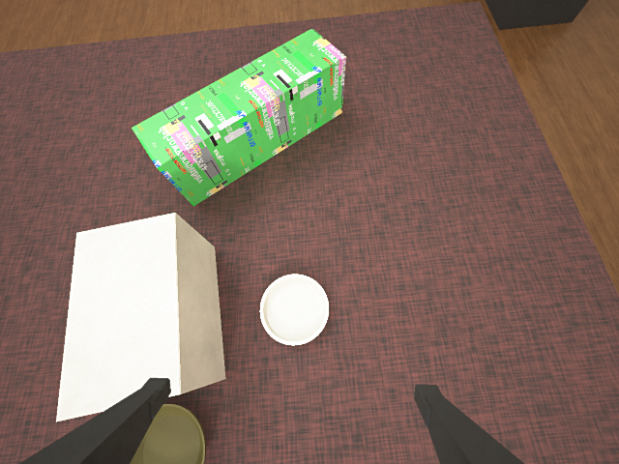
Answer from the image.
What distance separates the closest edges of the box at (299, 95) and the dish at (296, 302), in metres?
0.148
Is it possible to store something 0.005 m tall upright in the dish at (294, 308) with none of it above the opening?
yes
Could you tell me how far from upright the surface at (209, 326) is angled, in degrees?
0
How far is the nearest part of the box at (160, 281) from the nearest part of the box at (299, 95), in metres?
0.062
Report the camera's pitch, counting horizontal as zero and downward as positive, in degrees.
68
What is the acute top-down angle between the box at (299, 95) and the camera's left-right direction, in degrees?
36
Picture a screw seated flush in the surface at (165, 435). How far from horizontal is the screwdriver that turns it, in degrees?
90
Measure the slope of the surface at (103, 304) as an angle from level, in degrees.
0
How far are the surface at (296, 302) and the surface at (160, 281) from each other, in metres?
0.141
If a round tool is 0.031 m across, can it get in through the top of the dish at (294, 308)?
yes
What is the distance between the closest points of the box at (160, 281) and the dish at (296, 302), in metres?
0.046
